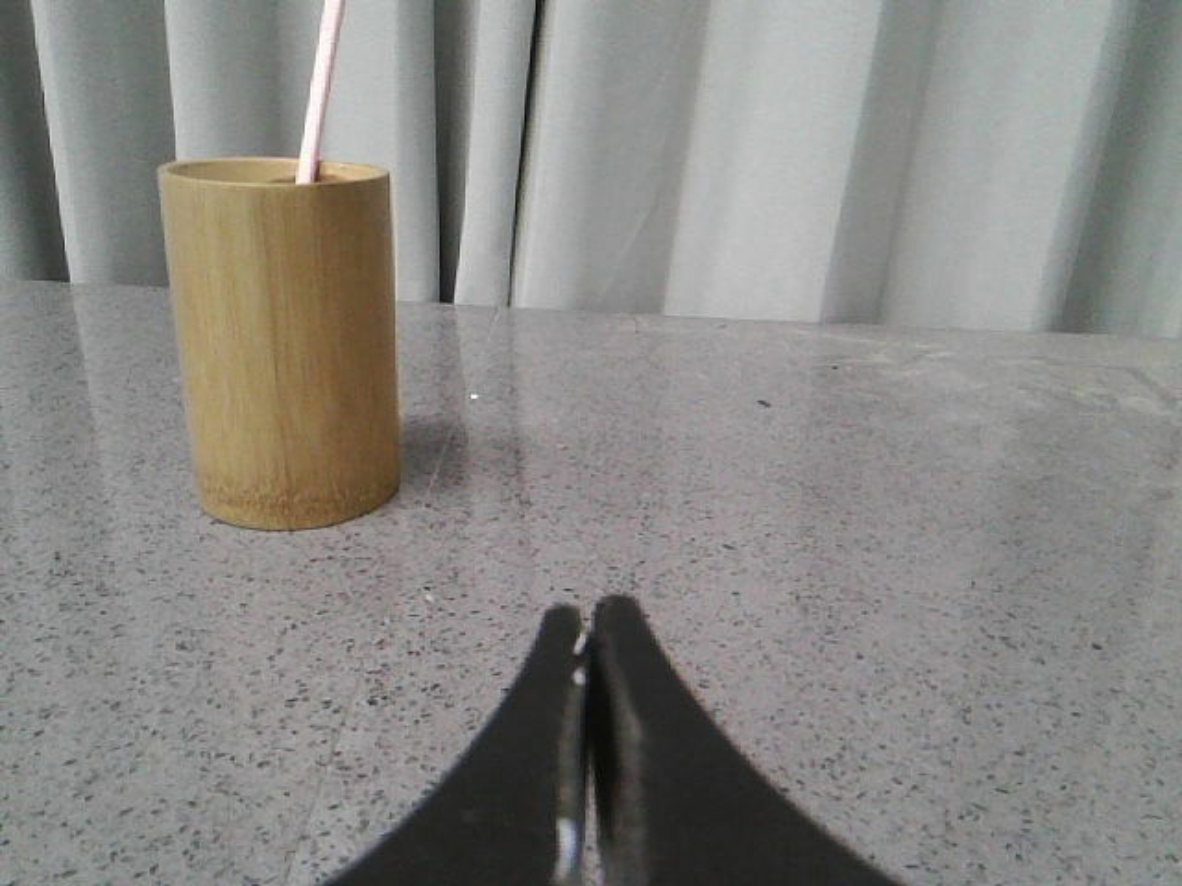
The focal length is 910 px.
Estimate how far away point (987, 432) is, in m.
0.487
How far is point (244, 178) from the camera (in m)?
0.361
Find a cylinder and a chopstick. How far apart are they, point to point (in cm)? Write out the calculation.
Cylinder: pixel (283, 342), depth ≈ 31.7 cm
Chopstick: pixel (322, 89), depth ≈ 34.8 cm
Offset across the image ≈ 9.9 cm
Depth offset = 34.8 - 31.7 = 3.1 cm
Distance = sqrt(offset across the image^2 + depth offset^2) = sqrt(9.9^2 + 3.1^2) = 10.4 cm
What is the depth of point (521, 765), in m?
0.076
